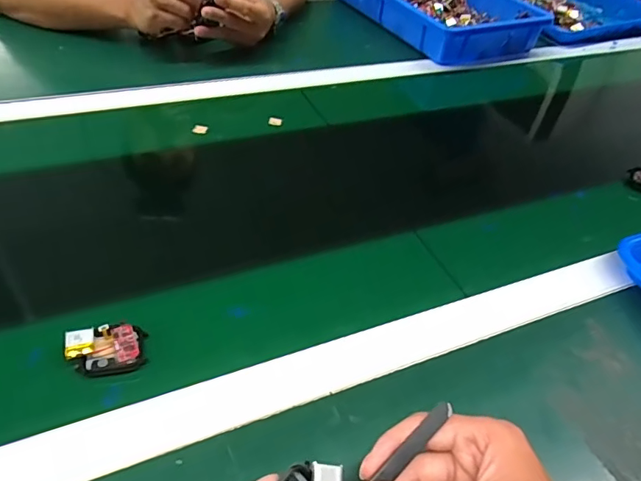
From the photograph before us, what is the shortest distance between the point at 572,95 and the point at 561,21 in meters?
1.62

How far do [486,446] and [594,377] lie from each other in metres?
0.18

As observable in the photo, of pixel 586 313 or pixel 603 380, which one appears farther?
pixel 586 313

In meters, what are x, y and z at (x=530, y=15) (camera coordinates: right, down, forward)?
(0.357, -0.383, 0.831)

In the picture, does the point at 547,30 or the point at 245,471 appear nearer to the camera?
the point at 245,471

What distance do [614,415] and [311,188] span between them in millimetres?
1193

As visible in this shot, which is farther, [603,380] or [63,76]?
[63,76]

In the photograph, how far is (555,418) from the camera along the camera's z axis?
36.8 cm

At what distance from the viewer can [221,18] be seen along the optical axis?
66.2 cm

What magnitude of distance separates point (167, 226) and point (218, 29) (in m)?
0.59

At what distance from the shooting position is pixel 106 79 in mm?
687

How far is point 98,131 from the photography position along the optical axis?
3.282 feet

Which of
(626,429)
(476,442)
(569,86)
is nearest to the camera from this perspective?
(476,442)

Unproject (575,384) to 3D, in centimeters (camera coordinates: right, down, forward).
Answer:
(20.2, 11.4, 39.1)

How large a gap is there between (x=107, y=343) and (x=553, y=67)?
2.42 meters

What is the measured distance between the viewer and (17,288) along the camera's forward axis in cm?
75.5

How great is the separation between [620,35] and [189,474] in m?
1.10

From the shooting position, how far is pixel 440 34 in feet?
2.51

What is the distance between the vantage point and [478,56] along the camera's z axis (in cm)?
80.5

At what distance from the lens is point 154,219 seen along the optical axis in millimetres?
1149

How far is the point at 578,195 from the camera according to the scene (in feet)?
1.92

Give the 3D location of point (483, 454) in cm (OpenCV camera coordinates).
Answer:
(9.1, 12.0, 27.5)

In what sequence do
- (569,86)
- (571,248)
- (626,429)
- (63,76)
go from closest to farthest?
(626,429) < (571,248) < (63,76) < (569,86)
